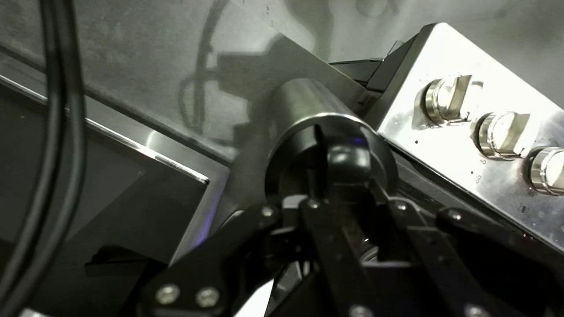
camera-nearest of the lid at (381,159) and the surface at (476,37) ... the lid at (381,159)
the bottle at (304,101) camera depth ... 22.5 centimeters
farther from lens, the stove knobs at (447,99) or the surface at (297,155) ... the stove knobs at (447,99)
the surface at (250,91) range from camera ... 37.8 centimeters
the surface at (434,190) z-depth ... 30.5 centimeters
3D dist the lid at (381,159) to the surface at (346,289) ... 11.1 centimeters
